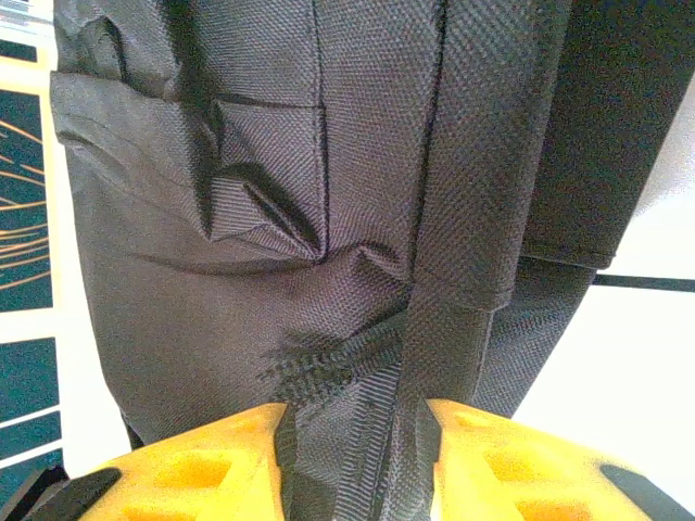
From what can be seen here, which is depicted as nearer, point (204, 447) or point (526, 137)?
point (204, 447)

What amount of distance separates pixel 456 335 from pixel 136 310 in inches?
8.53

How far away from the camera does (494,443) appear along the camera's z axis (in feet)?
0.23

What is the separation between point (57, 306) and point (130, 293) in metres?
0.47

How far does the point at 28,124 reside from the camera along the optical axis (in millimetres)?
602

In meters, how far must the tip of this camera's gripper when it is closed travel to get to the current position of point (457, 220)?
0.05

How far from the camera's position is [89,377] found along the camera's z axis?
659mm

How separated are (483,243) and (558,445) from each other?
1.96 inches

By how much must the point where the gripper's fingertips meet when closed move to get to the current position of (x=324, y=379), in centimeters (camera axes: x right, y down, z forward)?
(-1.1, 0.9, 7.2)

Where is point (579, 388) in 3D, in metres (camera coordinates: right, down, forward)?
(0.078, 0.041, 0.143)

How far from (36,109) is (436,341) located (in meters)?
0.72

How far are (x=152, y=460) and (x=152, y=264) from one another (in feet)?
0.65

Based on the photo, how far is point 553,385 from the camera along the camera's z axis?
0.15 metres

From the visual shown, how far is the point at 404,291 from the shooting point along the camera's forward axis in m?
0.15

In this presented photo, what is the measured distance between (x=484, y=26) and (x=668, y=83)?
5.7 centimetres

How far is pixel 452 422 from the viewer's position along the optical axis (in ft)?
0.25

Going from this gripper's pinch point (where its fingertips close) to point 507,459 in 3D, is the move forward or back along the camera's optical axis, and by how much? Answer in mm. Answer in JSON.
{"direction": "back", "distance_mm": 22}

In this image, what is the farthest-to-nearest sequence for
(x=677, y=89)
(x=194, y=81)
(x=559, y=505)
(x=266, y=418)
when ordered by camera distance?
(x=194, y=81) → (x=677, y=89) → (x=266, y=418) → (x=559, y=505)

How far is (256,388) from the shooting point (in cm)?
19.6

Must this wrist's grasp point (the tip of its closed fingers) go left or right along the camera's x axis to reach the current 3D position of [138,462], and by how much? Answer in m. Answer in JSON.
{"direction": "left", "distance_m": 0.034}

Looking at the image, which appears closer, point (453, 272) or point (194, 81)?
point (453, 272)

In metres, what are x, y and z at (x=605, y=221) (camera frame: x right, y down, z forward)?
(0.075, -0.013, 0.124)

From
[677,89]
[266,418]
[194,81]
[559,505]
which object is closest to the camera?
[559,505]

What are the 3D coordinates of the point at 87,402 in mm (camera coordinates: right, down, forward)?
(-402, 212, 658)

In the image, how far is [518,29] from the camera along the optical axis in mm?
87

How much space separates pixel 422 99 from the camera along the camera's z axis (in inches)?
4.21
